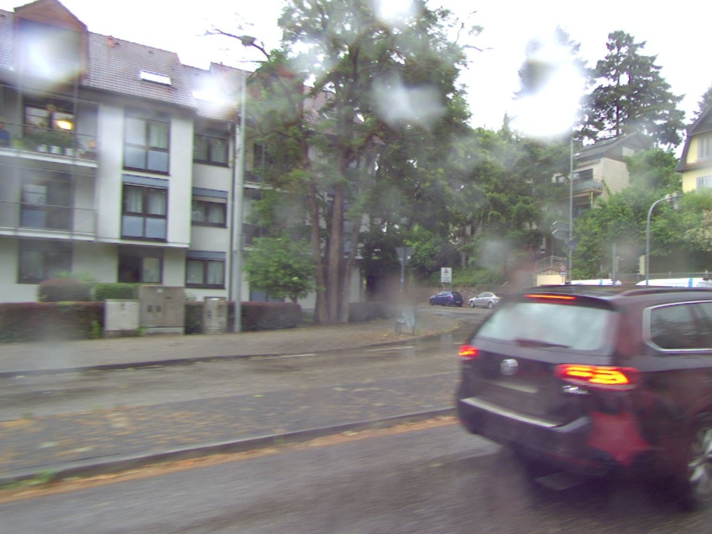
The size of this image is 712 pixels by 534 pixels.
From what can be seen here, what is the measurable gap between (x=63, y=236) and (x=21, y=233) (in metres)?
1.36

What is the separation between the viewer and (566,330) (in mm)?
3319

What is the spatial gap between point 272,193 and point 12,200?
9883mm

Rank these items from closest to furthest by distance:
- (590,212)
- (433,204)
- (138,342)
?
(138,342) < (433,204) < (590,212)

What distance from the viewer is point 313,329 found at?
49.4 ft

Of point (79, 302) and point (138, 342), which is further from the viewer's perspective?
point (79, 302)

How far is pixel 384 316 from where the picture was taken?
20.5 metres

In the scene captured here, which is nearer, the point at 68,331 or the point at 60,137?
the point at 68,331

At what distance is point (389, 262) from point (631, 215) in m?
21.9

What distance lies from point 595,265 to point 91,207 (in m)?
37.0

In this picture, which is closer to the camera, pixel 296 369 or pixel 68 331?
pixel 68 331

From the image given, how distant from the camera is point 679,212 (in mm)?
33856

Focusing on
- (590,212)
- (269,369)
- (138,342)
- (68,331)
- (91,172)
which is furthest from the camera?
(590,212)

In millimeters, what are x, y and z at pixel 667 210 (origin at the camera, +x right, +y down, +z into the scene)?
(21533, -3753, 33897)

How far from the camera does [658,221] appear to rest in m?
33.7

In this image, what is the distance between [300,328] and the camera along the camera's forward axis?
15.4 m

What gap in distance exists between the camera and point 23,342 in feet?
38.2

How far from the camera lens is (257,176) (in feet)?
81.1

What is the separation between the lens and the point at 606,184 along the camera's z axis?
47017 mm

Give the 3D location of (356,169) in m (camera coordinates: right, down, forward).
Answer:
(0.06, -4.02, 22.29)

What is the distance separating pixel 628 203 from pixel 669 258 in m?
4.90

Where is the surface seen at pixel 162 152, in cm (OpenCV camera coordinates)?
(-796, -456, 2214)

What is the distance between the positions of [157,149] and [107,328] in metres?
10.3
